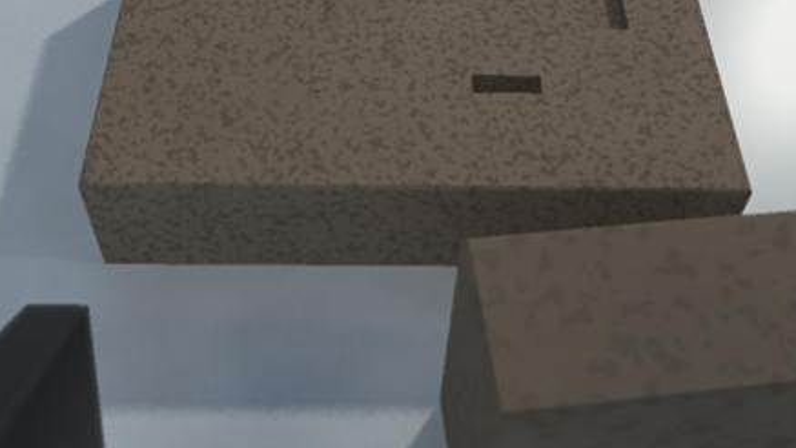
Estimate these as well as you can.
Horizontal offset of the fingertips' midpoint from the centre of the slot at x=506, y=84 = 7.4 centimeters
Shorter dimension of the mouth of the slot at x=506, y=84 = 0.4 centimeters
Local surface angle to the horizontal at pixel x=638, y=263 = 0°
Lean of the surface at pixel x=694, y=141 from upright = 90°
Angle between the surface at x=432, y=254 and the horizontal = 90°
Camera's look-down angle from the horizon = 56°
